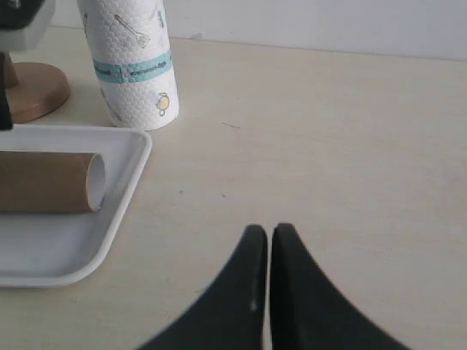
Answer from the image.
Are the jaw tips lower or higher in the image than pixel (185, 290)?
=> Higher.
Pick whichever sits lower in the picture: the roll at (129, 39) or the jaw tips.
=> The jaw tips.
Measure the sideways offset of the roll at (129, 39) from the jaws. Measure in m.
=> Left by 0.134 m.
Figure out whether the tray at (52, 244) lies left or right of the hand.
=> Left.
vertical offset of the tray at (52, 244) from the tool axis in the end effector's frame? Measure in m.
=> Down by 0.121 m.
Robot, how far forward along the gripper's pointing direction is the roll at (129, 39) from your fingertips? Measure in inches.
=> Around 12.5 in.
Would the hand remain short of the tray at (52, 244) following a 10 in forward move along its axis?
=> No.
